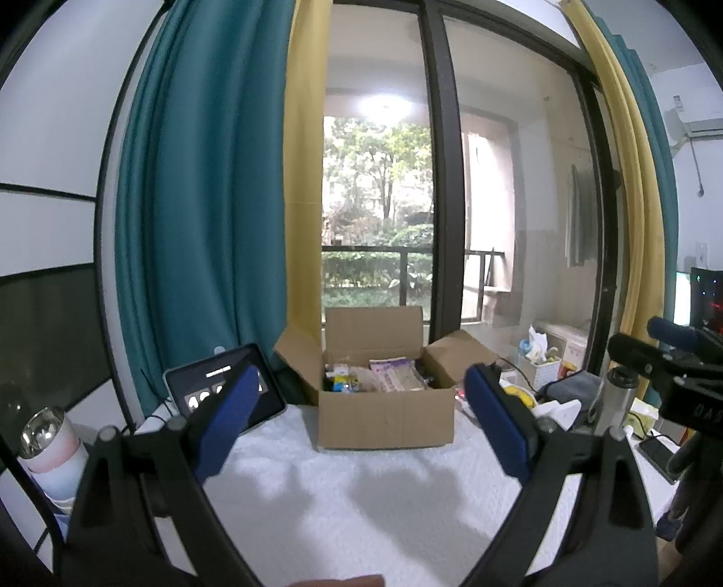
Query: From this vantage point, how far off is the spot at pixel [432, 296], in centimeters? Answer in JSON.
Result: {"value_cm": 76.2}
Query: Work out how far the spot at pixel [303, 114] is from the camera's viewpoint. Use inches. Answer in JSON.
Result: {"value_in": 20.2}
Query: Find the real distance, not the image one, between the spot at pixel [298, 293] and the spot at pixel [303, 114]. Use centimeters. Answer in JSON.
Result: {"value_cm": 42.5}
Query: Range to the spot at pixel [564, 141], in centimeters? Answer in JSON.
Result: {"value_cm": 77.7}
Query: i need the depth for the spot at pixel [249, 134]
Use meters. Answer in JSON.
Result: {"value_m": 0.483}
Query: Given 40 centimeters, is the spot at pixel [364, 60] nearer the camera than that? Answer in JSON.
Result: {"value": false}
